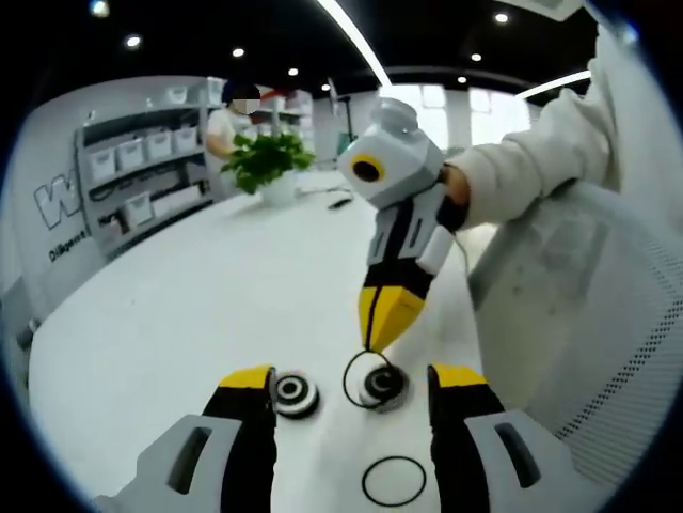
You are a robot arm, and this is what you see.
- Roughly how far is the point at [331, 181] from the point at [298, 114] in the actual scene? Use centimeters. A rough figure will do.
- 333 centimeters
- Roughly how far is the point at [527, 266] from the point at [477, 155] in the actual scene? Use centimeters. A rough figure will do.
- 14 centimeters
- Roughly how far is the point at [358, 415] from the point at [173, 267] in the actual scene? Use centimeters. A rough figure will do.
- 53 centimeters
